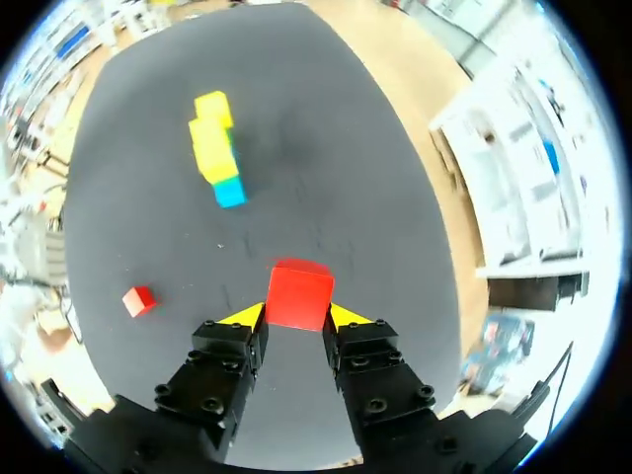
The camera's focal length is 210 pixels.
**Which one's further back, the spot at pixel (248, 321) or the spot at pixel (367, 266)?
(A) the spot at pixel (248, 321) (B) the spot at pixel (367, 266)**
B

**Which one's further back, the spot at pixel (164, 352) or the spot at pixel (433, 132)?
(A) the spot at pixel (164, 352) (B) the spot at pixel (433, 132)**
B

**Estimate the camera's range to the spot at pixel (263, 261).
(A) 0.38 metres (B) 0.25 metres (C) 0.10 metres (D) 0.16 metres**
B

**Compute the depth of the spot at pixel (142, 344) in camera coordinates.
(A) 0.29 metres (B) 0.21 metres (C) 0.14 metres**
B

